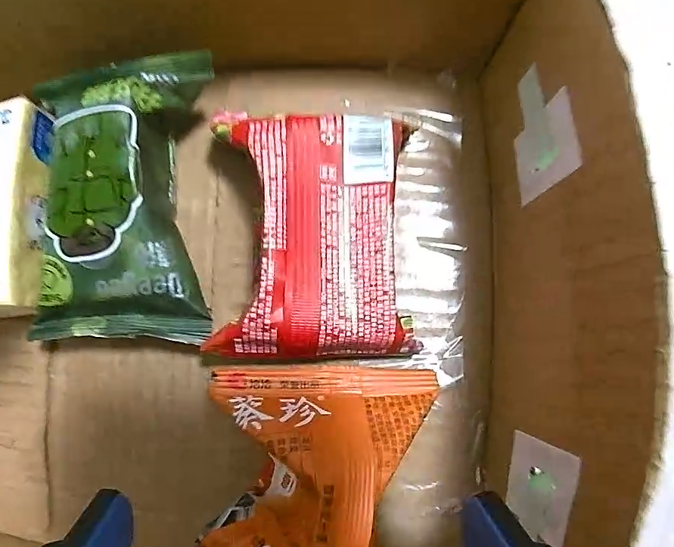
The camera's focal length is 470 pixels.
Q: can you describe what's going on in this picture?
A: it's a view down into a cardboard box holding a few packaged items, including green, red and orange packets. part of a yellowish item shows at the left edge, and there are pale patches stuck to the box's right wall. two dark gripper tips poke in at the bottom.
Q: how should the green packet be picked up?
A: gently, without squashing what's inside
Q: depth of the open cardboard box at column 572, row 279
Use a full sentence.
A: Relative to the camera, the open cardboard box at column 572, row 279 sits at a depth of 12.0 centimetres.
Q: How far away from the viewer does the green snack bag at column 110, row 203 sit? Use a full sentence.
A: The green snack bag at column 110, row 203 lies at roughly 15.6 centimetres from the camera.
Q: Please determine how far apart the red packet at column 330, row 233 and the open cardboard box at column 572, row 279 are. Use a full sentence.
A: The actual distance between the red packet at column 330, row 233 and the open cardboard box at column 572, row 279 is close to 8.1 centimetres.
